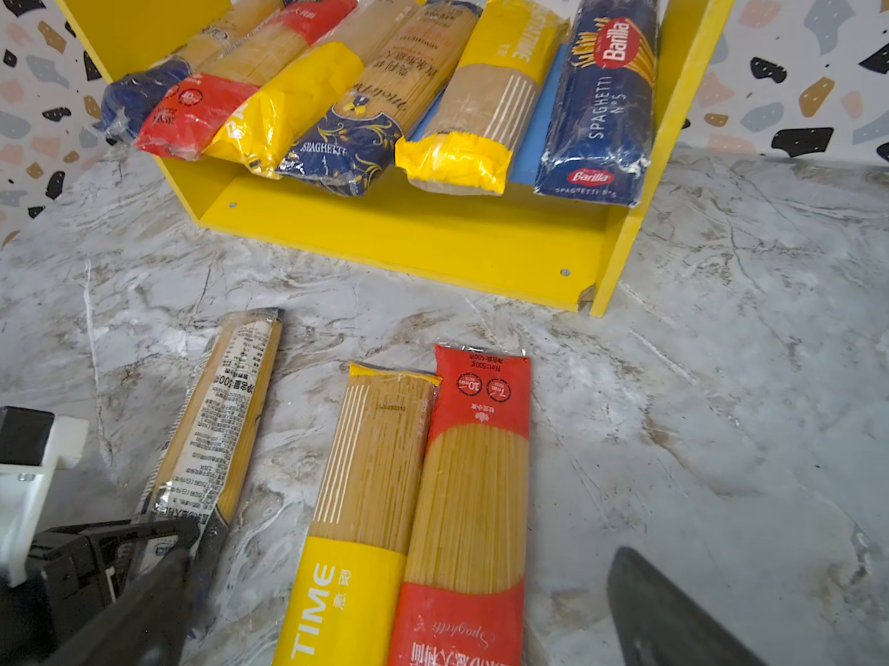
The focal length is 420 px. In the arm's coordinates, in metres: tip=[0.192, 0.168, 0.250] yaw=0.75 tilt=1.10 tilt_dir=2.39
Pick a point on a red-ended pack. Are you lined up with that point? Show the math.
Red-ended pack: at (460, 612)
Where the gripper would land if lowered straight down: (444, 628)
Error right in the image ≈ 0.010 m
Error up in the image ≈ 0.008 m
Image right, in the arm's axes = (cos(yaw), sin(yaw)) = (cos(0.75), sin(0.75)) = (0.732, 0.682)
Image up, in the arm's axes = (-sin(yaw), cos(yaw)) = (-0.682, 0.732)
Move = error right * image right + error up * image up = 0.010 * (0.732, 0.682) + 0.008 * (-0.682, 0.732) = (0.002, 0.013) m
Goal = tip + move = (0.192, 0.168) + (0.002, 0.013) = (0.194, 0.181) m
Length of the move = sqrt(0.002^2 + 0.013^2) = 0.013 m
Lined up (within 0.02 m)? 0.013 < 0.02, so yes
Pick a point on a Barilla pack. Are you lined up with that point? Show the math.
Barilla pack: at (593, 167)
Where the gripper would land if lowered straight down: (444, 628)
Error right in the image ≈ 0.117 m
Error up in the image ≈ 0.221 m
Image right, in the arm's axes = (cos(yaw), sin(yaw)) = (cos(0.75), sin(0.75)) = (0.732, 0.682)
Image up, in the arm's axes = (-sin(yaw), cos(yaw)) = (-0.682, 0.732)
Move = error right * image right + error up * image up = 0.117 * (0.732, 0.682) + 0.221 * (-0.682, 0.732) = (-0.065, 0.242) m
Goal = tip + move = (0.192, 0.168) + (-0.065, 0.242) = (0.127, 0.410) m
Length of the move = sqrt((-0.065)^2 + 0.242^2) = 0.251 m
Lined up (within 0.02 m)? 0.251 >= 0.02, so no
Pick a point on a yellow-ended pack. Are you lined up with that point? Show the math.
Yellow-ended pack: at (277, 115)
Where the gripper would land if lowered straight down: (444, 628)
Error right in the image ≈ -0.107 m
Error up in the image ≈ 0.320 m
Image right, in the arm's axes = (cos(yaw), sin(yaw)) = (cos(0.75), sin(0.75)) = (0.732, 0.682)
Image up, in the arm's axes = (-sin(yaw), cos(yaw)) = (-0.682, 0.732)
Move = error right * image right + error up * image up = -0.107 * (0.732, 0.682) + 0.320 * (-0.682, 0.732) = (-0.297, 0.161) m
Goal = tip + move = (0.192, 0.168) + (-0.297, 0.161) = (-0.105, 0.329) m
Length of the move = sqrt((-0.297)^2 + 0.161^2) = 0.338 m
Lined up (within 0.02 m)? 0.338 >= 0.02, so no
